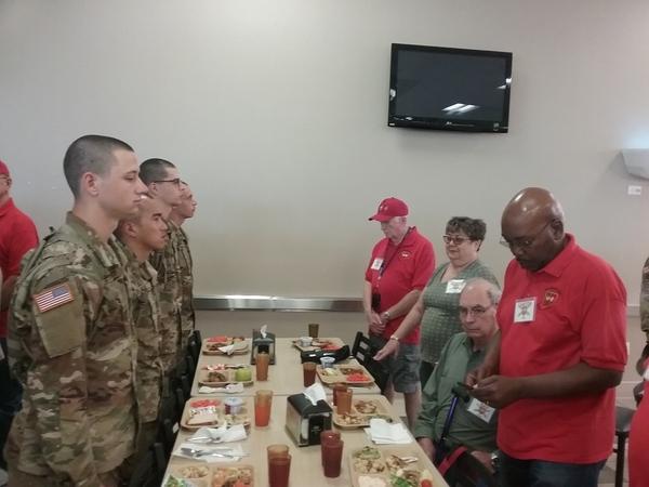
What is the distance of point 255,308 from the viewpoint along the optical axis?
4.01m

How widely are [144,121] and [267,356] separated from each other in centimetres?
228

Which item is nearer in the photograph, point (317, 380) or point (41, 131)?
point (317, 380)

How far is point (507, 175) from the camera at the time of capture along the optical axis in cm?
430

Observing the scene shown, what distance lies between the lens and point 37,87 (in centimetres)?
372

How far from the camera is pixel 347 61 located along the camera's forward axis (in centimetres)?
400

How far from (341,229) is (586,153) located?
90.2 inches

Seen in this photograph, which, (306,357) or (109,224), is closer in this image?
(109,224)

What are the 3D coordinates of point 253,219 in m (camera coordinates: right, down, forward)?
(-0.57, -0.20, 4.00)

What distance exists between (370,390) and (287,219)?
75.4 inches

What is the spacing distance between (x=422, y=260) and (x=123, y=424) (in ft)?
7.29

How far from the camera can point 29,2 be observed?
3.66 metres

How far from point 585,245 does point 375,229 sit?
191 centimetres

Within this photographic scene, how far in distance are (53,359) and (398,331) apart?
2.23m

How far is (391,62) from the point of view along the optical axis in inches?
157

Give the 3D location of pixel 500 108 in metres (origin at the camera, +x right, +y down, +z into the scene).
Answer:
(1.46, -1.12, 4.14)

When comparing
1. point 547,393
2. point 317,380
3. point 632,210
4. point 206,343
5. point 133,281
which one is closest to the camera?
point 547,393

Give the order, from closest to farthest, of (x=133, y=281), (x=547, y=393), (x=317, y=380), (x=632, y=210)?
(x=547, y=393), (x=133, y=281), (x=317, y=380), (x=632, y=210)

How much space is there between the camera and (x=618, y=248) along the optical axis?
4.46m

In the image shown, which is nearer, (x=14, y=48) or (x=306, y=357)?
(x=306, y=357)

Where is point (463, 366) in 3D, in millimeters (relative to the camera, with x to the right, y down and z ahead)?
(651, 575, 2332)

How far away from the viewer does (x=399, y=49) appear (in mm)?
3953

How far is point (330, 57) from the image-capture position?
3.98 m
